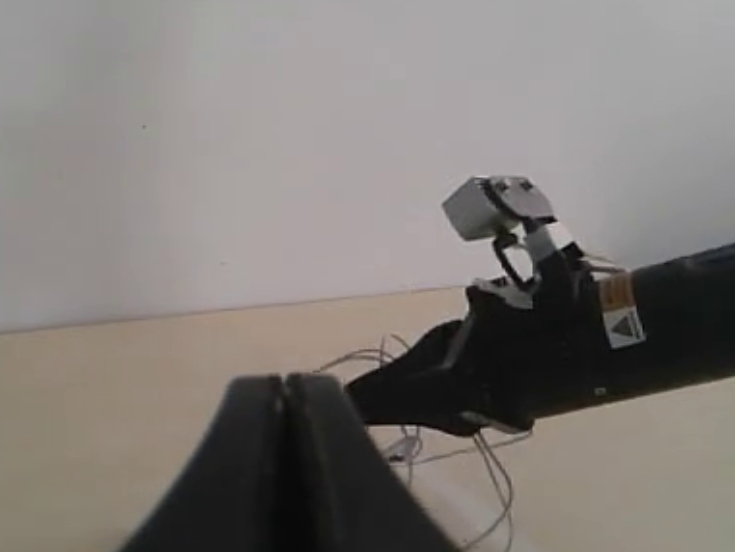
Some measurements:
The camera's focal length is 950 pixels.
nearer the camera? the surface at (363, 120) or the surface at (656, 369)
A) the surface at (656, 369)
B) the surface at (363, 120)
A

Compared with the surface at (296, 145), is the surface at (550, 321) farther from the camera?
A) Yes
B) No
B

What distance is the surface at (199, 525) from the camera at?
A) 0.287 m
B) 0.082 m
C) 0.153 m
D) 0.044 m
B

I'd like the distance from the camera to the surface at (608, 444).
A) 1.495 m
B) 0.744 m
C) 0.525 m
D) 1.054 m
B

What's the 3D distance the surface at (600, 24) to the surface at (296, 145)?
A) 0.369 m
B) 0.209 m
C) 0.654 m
A

